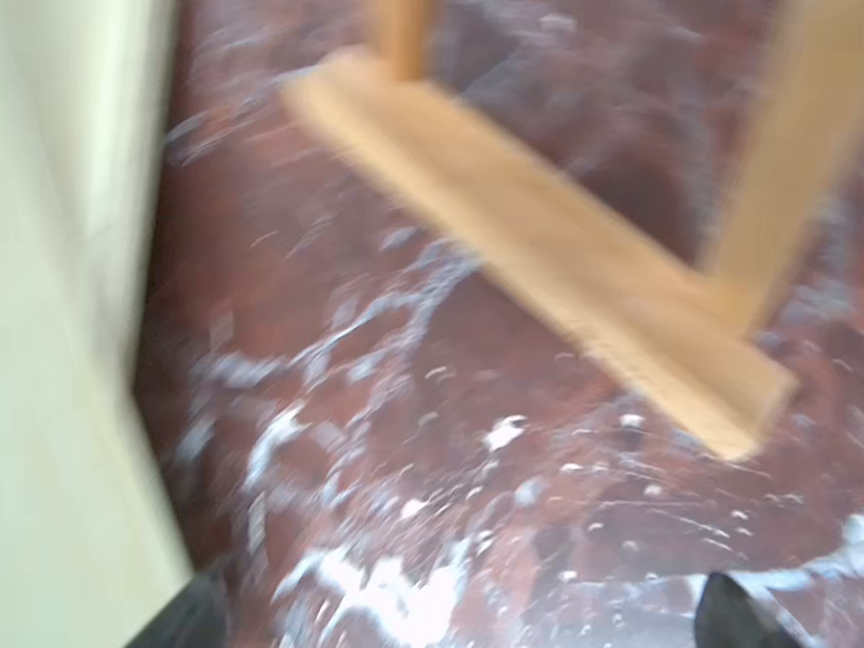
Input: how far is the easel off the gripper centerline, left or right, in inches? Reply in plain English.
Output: The TCP must translate sideways to align with the easel, by 0.8 inches left.
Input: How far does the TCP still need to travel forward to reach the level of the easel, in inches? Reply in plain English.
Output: Projected onto the approach axis, the distance from the fingertips to the easel comes to 5.8 inches.
